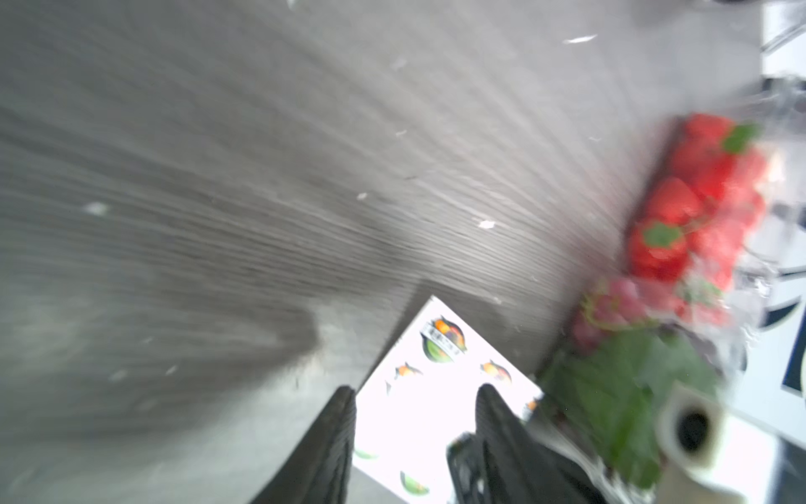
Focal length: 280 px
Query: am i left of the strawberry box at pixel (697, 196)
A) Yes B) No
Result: A) Yes
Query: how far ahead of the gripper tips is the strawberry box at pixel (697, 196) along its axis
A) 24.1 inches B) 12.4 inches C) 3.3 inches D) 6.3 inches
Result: D) 6.3 inches
